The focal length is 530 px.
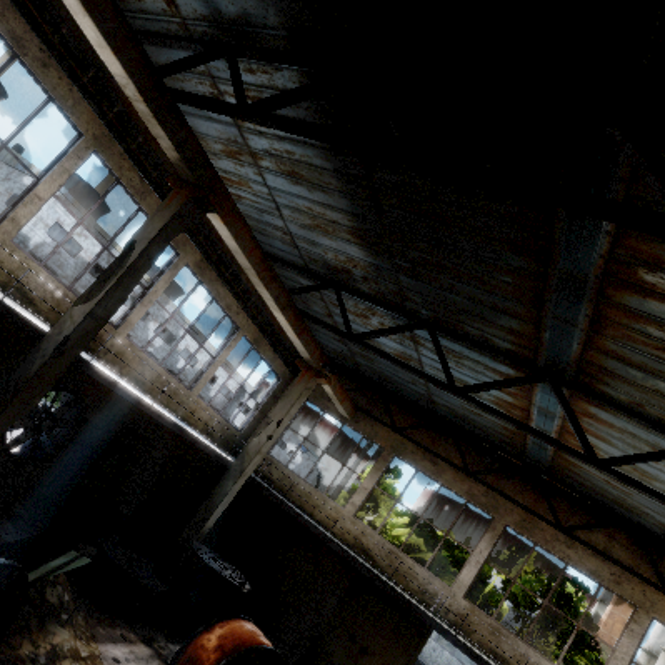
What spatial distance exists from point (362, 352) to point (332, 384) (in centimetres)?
173

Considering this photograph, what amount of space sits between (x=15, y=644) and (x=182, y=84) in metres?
10.5

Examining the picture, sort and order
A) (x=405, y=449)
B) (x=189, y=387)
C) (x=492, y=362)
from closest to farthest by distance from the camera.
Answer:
(x=492, y=362) → (x=189, y=387) → (x=405, y=449)

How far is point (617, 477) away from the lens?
1066 cm

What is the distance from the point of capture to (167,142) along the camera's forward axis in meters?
8.85

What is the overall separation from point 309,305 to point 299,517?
6.72 meters

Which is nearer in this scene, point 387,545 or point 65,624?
point 65,624

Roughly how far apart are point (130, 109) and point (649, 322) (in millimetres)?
10563

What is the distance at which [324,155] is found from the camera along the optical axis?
992 cm

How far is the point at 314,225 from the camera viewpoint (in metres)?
12.5

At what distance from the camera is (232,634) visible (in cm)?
915

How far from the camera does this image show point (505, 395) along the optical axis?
14.5 metres

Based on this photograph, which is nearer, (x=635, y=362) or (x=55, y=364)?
(x=55, y=364)

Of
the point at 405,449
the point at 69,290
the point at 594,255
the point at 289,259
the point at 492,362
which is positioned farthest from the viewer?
the point at 405,449

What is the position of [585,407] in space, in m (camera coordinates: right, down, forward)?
(5.45, 1.64, 12.36)

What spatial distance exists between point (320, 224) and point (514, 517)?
11267 mm

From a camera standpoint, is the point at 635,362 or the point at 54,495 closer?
the point at 635,362

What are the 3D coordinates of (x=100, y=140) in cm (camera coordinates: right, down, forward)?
(-496, -408, 1088)

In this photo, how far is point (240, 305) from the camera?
16.8 m

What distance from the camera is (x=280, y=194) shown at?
1215cm

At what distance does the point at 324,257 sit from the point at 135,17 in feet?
21.7

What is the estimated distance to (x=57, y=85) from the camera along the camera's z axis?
31.9 ft

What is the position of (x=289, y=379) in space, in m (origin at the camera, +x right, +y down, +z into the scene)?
(-1.85, 1.85, 21.33)
